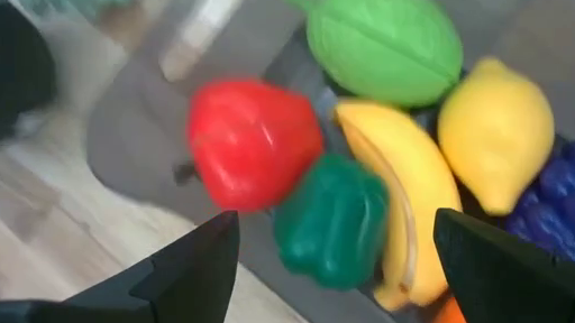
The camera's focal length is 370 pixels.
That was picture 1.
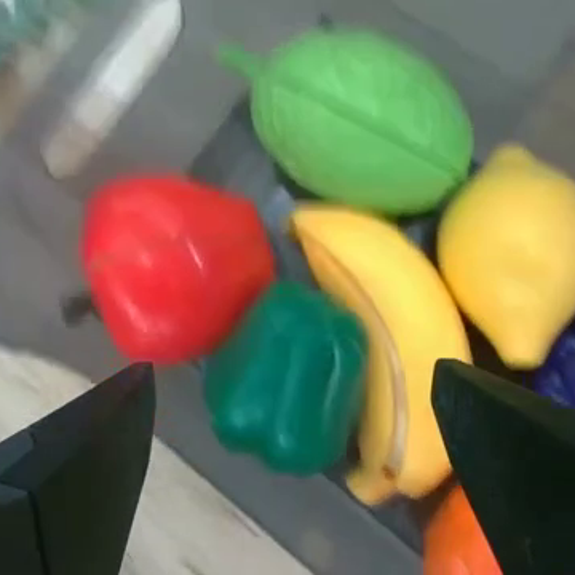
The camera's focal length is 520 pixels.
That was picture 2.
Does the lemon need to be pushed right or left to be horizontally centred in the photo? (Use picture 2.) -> Left.
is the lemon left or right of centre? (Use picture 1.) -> Right.
